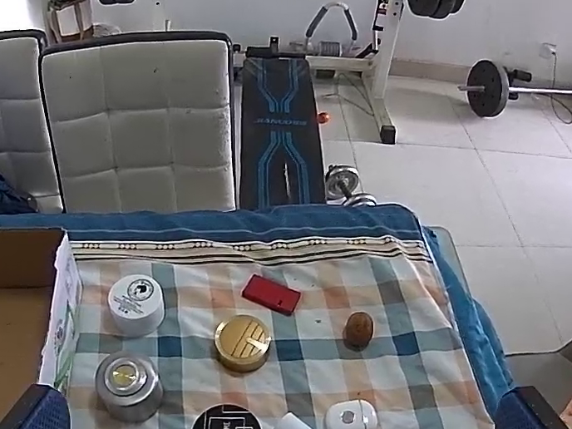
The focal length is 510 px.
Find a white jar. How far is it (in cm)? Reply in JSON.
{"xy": [135, 305], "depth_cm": 59.5}
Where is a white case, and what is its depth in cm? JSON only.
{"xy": [350, 421], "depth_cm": 53.2}
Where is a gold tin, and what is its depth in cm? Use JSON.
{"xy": [244, 342], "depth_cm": 58.4}
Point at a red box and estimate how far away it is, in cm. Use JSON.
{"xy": [271, 294], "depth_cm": 65.1}
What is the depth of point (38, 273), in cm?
60.8
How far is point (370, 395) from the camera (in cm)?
56.8
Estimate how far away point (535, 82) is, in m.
2.596
